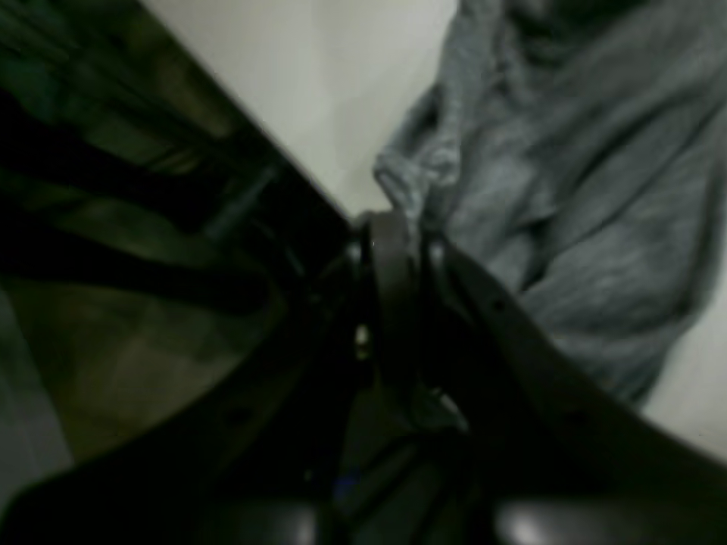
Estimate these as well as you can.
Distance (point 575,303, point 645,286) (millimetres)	27
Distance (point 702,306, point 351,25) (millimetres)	229
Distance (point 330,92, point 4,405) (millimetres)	1475
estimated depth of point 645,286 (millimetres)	144
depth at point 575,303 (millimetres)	148
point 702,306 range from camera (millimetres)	142
